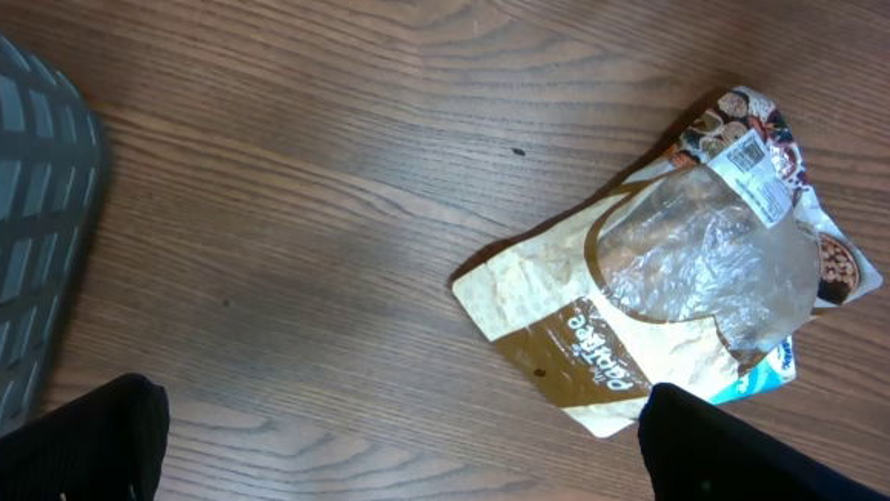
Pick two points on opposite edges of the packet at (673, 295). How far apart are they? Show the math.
Real size ~ 19.9 cm
Edges: (540, 388), (816, 197)
Size in pixels = sqrt((816 - 540)**2 + (388 - 197)**2) = 336 px
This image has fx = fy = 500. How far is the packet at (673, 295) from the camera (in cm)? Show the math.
Depth = focal length * real size / size in pixels = 500 * 19.9 / 336 = 29.6 cm
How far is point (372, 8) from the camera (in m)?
0.301
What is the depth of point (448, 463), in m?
0.328
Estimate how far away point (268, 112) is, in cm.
30.0
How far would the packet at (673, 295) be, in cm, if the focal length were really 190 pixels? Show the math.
Depth = focal length * real size / size in pixels = 190 * 19.9 / 336 = 11.3 cm
